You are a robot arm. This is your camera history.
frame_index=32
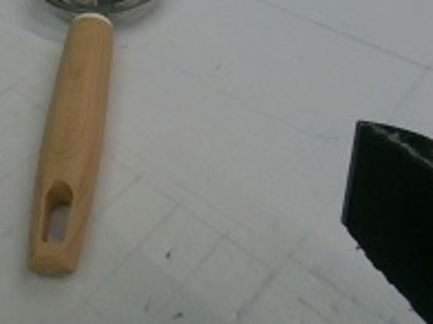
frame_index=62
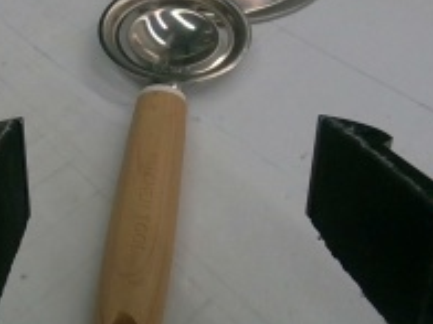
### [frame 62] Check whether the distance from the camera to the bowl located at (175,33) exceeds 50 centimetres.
no

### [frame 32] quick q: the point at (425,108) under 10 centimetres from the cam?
no

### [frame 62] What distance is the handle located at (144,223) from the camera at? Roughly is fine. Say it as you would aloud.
sixteen centimetres

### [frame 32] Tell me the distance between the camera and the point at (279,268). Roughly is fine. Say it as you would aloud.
seventeen centimetres

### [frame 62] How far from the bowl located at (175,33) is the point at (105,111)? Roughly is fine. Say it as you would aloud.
six centimetres

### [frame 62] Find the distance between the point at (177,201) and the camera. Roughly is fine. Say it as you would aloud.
eighteen centimetres

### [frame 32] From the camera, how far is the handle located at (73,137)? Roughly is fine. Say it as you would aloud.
seventeen centimetres

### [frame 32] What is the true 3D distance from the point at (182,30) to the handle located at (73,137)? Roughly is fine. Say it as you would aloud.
ten centimetres

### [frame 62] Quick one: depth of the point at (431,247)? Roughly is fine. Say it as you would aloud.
eight centimetres

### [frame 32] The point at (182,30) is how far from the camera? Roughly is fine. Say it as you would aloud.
twenty-four centimetres

